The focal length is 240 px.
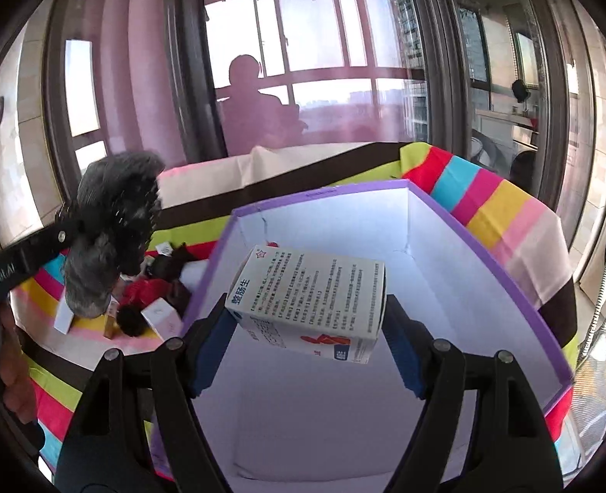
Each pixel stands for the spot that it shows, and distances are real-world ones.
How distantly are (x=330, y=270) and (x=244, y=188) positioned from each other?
0.335 m

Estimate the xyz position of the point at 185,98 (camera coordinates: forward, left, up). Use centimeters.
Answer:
(34.3, 22.1, 27.4)

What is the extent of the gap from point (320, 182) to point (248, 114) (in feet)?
0.700

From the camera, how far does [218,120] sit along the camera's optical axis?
407mm

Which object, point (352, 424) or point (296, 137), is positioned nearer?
point (352, 424)

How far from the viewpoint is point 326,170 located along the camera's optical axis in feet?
1.233

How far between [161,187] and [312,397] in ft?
1.439

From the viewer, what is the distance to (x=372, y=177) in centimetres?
36.8

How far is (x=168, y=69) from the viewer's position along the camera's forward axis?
30.5 centimetres

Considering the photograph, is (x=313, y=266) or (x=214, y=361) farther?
(x=313, y=266)

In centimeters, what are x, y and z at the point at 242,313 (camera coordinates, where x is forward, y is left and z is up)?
(9.8, 2.6, -2.9)

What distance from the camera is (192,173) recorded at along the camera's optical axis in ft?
1.284

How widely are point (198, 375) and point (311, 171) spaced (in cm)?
35.6

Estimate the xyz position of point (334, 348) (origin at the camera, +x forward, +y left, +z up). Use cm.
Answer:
(9.5, -1.3, -4.3)

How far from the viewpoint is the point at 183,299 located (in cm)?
29.0

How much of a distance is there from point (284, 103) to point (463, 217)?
38.4cm

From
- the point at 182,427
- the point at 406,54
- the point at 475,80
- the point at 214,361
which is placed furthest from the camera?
the point at 475,80

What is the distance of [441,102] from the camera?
38.4 cm

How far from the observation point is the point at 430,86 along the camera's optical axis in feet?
1.232

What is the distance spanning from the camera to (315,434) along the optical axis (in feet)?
0.510

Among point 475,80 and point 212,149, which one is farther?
point 475,80

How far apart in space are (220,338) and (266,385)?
150 mm

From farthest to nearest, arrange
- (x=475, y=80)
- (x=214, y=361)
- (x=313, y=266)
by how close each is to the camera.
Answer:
(x=475, y=80) → (x=313, y=266) → (x=214, y=361)
